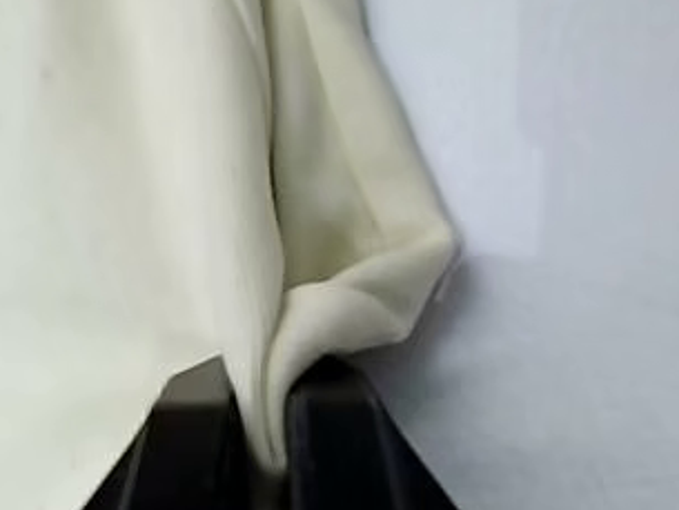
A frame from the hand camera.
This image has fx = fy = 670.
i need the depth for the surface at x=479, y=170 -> 0.104 metres, roughly.
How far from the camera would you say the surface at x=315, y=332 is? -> Maybe 0.082 metres.
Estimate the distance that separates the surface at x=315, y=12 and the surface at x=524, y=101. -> Close to 0.035 metres.
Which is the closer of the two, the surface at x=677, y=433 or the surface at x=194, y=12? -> the surface at x=677, y=433
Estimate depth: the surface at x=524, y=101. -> I'd say 0.105 metres.
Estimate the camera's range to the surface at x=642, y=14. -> I'd say 0.102 metres.
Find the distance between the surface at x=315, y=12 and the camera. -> Maybe 0.110 metres.
